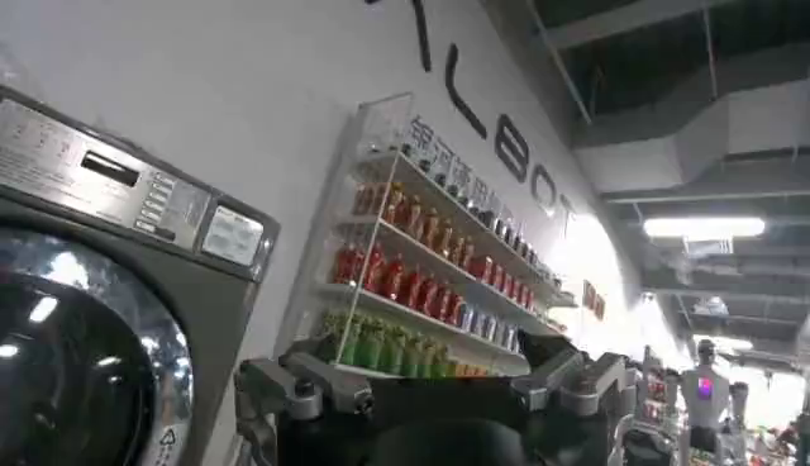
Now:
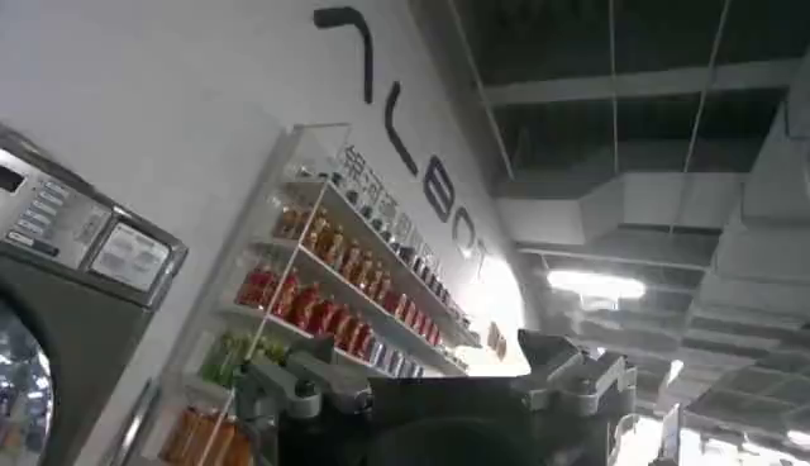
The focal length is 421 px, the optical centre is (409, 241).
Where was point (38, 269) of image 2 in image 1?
[164, 252]
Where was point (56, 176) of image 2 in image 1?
[162, 169]
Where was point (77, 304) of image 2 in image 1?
[196, 281]
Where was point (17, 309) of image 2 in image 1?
[154, 290]
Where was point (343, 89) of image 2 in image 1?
[401, 60]
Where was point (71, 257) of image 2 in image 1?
[185, 240]
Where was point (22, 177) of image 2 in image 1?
[138, 173]
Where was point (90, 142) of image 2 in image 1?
[185, 149]
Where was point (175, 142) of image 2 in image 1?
[255, 138]
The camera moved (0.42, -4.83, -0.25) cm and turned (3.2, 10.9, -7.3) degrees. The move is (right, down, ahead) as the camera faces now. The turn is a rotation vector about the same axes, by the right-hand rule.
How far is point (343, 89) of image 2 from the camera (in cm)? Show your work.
Match in image 1: (401, 60)
Lens distortion: small
Without the rotation = (401, 60) rotated by (-3.2, -10.9, 7.3) degrees = (343, 80)
Parallax in y = 80 - 89 = -9 px, too small to triangulate
Depth by eye ≈ 228.2 cm
